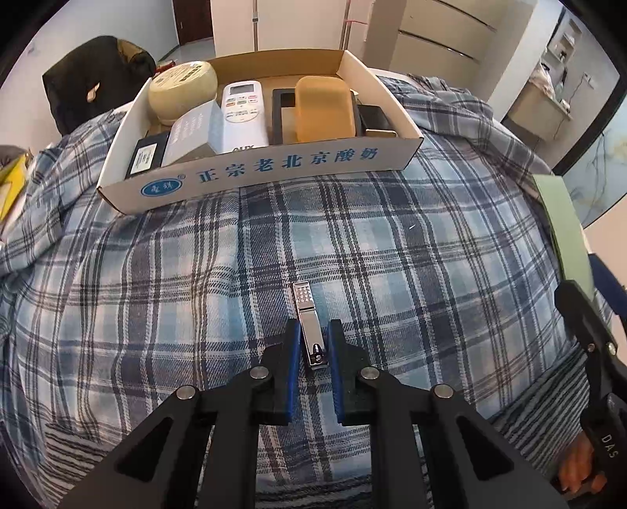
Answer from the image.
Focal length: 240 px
### If you measured straight from pixel x=371, y=375 to pixel x=152, y=246 with a ruler, what would you get? Answer in a sentence.
Measured point to point, pixel x=371, y=375 and pixel x=152, y=246 are 15 centimeters apart.

### For the log: distance between pixel x=477, y=389 and pixel x=209, y=263? Answer in a sentence.
The 3D distance between pixel x=477, y=389 and pixel x=209, y=263 comes to 19 centimeters.

### What's the depth to pixel x=278, y=249? Answer in a sentence.
Along the camera's viewing axis, pixel x=278, y=249 is 15 centimeters out.

### Estimate how far from the lens pixel x=371, y=375 is. Answer in a sentence.
Looking through the camera, pixel x=371, y=375 is about 7 centimeters away.

### Give the depth of pixel x=477, y=389 relative to the camera. Answer in a sentence.
Pixel x=477, y=389 lies at roughly 12 centimeters from the camera.

### depth of pixel x=498, y=283
Answer in a sentence.
The z-distance from the camera to pixel x=498, y=283 is 15 centimeters.

### What depth does the camera see pixel x=152, y=246 at? Answer in a sentence.
The depth of pixel x=152, y=246 is 13 centimeters.

